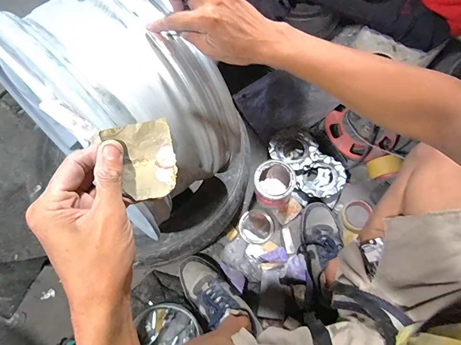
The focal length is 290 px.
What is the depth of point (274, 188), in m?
0.760
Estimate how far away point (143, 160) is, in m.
0.233
